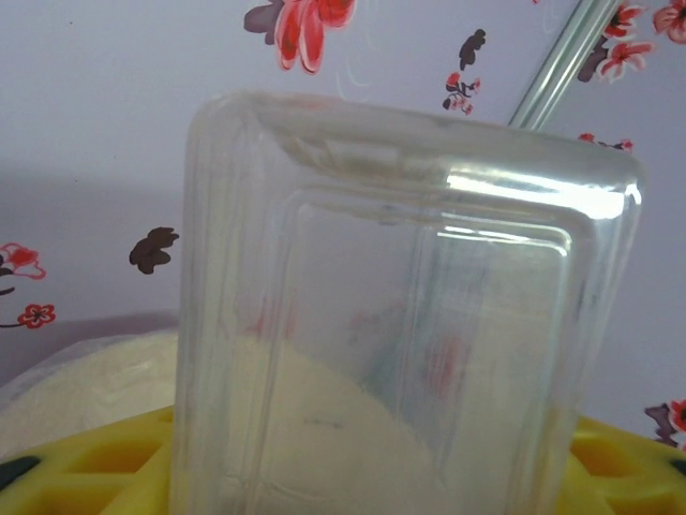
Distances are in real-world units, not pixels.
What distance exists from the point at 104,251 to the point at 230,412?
0.933ft

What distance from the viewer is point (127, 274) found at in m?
0.32

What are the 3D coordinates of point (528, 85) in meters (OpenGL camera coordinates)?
(0.240, 0.222, -0.540)

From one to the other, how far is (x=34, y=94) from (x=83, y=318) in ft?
0.53

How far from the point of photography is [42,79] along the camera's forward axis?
0.23 meters

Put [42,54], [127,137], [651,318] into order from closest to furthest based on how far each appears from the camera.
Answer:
[42,54] → [127,137] → [651,318]

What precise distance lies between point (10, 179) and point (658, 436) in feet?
2.11

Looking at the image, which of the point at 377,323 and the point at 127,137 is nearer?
the point at 377,323

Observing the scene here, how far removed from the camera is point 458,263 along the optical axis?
61 mm

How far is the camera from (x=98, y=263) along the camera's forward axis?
0.30 m

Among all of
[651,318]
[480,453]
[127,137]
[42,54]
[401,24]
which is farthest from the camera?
[651,318]

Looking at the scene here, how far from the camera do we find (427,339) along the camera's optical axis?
62mm

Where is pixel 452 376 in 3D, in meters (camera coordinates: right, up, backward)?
(0.016, -0.017, -0.062)

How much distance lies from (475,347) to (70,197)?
28.5 centimetres

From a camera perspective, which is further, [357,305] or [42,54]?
[42,54]

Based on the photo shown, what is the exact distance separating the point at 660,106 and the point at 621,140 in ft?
0.16

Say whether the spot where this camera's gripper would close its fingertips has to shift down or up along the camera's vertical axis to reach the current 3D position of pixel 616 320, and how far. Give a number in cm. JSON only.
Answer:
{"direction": "down", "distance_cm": 4.6}

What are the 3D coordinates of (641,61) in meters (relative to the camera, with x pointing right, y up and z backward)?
(0.352, 0.230, -0.491)

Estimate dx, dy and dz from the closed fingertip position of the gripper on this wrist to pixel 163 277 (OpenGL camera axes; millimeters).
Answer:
(-147, 13, -247)

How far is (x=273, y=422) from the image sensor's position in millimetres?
61

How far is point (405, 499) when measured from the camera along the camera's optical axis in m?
0.06

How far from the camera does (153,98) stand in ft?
0.87

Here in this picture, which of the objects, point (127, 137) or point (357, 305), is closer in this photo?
point (357, 305)

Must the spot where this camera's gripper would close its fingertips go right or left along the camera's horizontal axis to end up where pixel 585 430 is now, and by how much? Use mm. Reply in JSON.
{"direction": "right", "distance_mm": 40}

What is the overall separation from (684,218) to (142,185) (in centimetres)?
54.6

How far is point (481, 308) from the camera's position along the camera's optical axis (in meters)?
0.06

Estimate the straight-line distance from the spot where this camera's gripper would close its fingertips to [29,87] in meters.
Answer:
0.24
